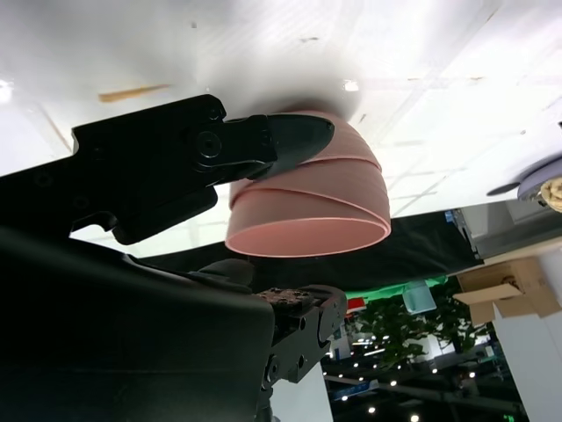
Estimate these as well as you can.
<question>The point at column 248, row 47 — depth? In m, please. Tell me briefly.</question>
<answer>I'd estimate 0.202 m.</answer>
<question>I need to know which of the point at column 339, row 69 and the point at column 415, row 110 is farther from the camera. Tell me briefly.</question>
<answer>Looks like the point at column 415, row 110.</answer>
<question>distance from camera to the point at column 452, row 13? In m, please. Tell me briefly.</question>
<answer>The depth is 0.203 m.</answer>
<question>distance from camera to the point at column 370, row 37? In m, please. Tell me briefly.</question>
<answer>That's 0.213 m.</answer>
